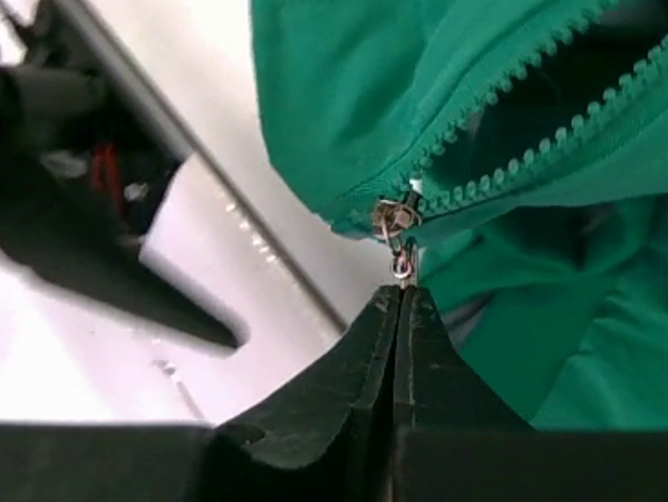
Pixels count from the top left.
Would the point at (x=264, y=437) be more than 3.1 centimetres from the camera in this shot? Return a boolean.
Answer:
True
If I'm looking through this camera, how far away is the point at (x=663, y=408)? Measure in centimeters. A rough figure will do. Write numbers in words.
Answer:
Twenty-seven centimetres.
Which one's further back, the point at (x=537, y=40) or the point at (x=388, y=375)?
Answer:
The point at (x=537, y=40).
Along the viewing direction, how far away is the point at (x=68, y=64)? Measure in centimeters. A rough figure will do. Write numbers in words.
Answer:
Fifty-three centimetres.
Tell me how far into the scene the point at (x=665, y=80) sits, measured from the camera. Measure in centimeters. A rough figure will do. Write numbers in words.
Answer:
Fourteen centimetres.
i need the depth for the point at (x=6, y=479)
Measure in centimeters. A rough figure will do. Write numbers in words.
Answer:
Four centimetres.
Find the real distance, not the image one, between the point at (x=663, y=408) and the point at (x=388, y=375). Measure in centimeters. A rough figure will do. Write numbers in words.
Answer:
Twenty-one centimetres.
